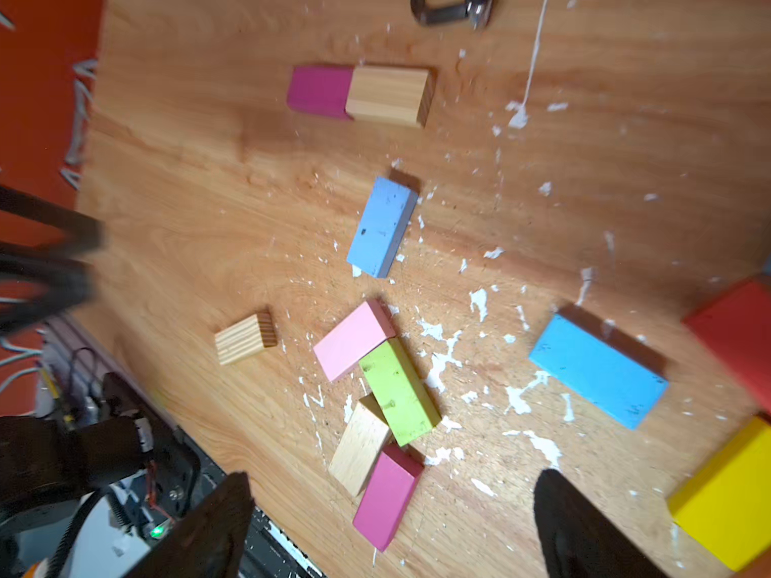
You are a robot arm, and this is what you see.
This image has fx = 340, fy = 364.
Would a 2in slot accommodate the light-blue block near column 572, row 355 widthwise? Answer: yes
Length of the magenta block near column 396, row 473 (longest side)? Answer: approx. 2.5in
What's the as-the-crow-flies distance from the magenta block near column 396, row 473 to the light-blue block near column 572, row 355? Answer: approx. 5.2in
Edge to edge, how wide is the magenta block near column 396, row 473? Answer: approx. 1.2in
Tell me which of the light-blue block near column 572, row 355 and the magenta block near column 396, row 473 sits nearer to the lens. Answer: the light-blue block
